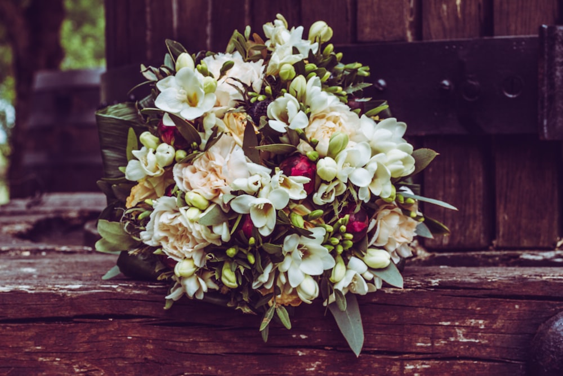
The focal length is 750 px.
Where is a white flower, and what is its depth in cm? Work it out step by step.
Location: (174, 232)
Edges: (152, 211), (204, 262)
Apparent size = sqrt((204 - 152)**2 + (262 - 211)**2) = 73 px
True size ~ 5.8 cm
Depth = focal length * true size / apparent size = 750 * 5.8 / 73 = 59.6 cm
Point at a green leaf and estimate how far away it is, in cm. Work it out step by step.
Location: (117, 135)
Edges: (108, 177), (123, 103)
Apparent size = sqrt((123 - 108)**2 + (177 - 103)**2) = 76 px
True size ~ 6.7 cm
Depth = focal length * true size / apparent size = 750 * 6.7 / 76 = 66.1 cm
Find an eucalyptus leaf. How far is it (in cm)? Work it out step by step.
Location: (349, 323)
Edges: (346, 294), (358, 355)
Apparent size = sqrt((358 - 346)**2 + (355 - 294)**2) = 62 px
True size ~ 5.1 cm
Depth = focal length * true size / apparent size = 750 * 5.1 / 62 = 61.7 cm
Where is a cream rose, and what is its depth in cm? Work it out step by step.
Location: (213, 170)
Edges: (179, 188), (244, 153)
Apparent size = sqrt((244 - 179)**2 + (188 - 153)**2) = 74 px
True size ~ 5.7 cm
Depth = focal length * true size / apparent size = 750 * 5.7 / 74 = 57.8 cm
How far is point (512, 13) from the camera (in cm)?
71.1
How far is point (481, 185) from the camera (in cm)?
71.9
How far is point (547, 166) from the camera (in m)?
0.714
